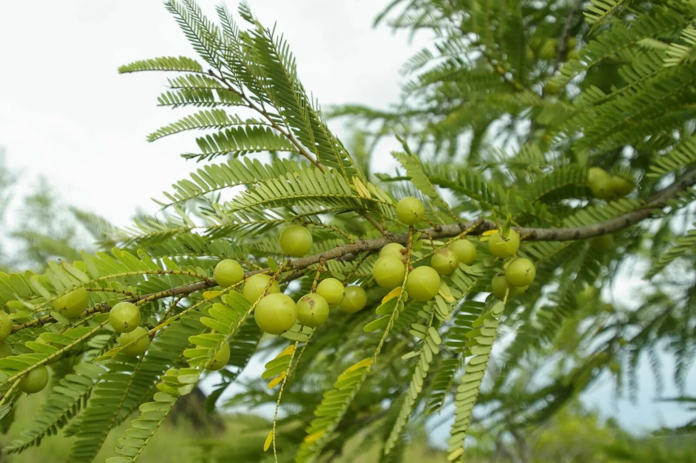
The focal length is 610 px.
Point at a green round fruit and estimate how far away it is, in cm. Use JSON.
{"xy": [276, 313], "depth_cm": 33.3}
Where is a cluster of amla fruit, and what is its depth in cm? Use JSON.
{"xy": [281, 304], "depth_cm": 33.3}
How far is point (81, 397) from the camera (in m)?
0.440
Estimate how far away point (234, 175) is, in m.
0.396
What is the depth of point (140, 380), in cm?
42.9
